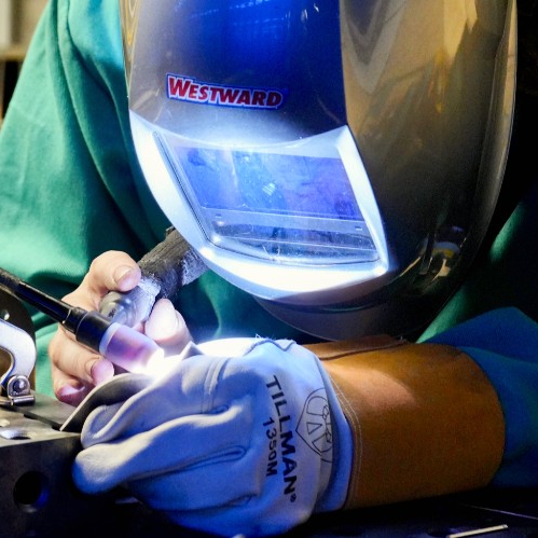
Determine the physical width of the brown leather cuff.
=> 0.12 m.
Distance of the brown leather cuff from the lens?
=> 1.26 m.
